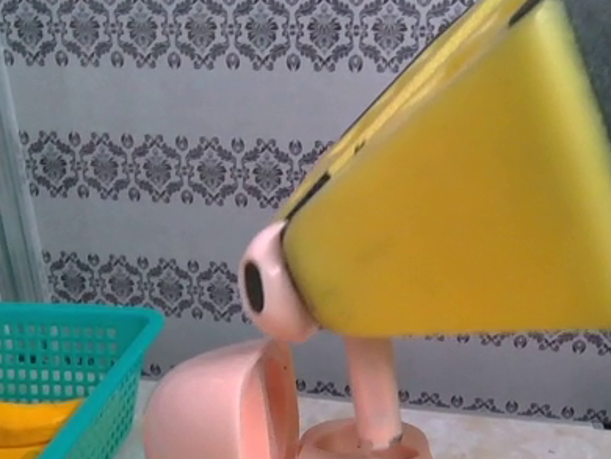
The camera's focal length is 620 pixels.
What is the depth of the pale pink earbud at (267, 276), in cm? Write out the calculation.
Real size ≈ 1.3 cm
Edges: (255, 237), (288, 340)
Apparent size = √((288 − 255)² + (340 − 237)²) = 108 px
Depth = focal length × real size ÷ apparent size = 620 × 1.3 ÷ 108 = 7.5 cm
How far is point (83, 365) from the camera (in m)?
0.551
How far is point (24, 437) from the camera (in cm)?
46.4
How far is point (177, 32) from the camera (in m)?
0.583
